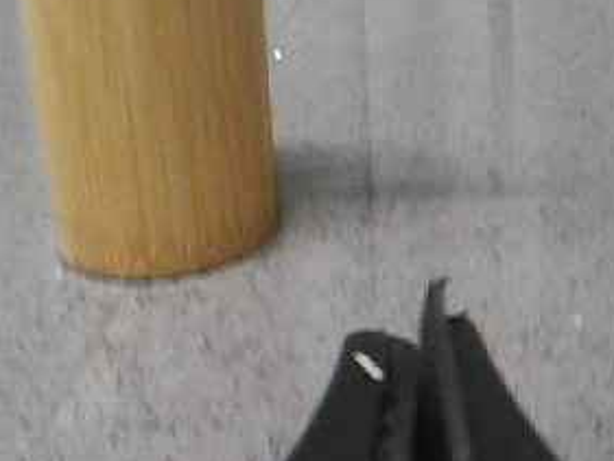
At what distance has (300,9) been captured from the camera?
26.32 inches

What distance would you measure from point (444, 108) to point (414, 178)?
0.261 feet

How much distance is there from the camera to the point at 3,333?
357mm

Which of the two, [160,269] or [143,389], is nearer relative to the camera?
[143,389]

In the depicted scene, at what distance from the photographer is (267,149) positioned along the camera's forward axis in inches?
15.21

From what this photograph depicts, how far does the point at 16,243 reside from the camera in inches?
16.24

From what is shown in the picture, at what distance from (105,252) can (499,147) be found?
17.6 centimetres

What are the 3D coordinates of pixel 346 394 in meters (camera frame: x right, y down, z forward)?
(0.004, 0.015, 0.099)

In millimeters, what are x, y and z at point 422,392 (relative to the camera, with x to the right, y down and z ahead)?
(10, 14, 98)

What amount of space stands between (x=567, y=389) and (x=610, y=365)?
0.02m

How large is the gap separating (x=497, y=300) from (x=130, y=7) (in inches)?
5.86

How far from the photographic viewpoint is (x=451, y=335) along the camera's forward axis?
11.2 centimetres

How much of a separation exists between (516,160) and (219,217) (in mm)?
139

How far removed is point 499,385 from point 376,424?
1.4 cm

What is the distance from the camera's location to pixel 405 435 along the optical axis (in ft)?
0.30

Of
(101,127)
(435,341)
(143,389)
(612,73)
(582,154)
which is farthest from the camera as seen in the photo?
(612,73)

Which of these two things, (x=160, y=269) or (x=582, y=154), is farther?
(x=582, y=154)

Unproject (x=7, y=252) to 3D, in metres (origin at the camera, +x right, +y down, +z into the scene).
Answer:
(-0.108, 0.007, 0.406)

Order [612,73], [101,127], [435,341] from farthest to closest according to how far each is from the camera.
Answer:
[612,73] → [101,127] → [435,341]

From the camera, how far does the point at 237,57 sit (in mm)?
357

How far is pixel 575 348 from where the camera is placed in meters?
0.32

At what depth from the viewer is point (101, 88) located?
0.35m
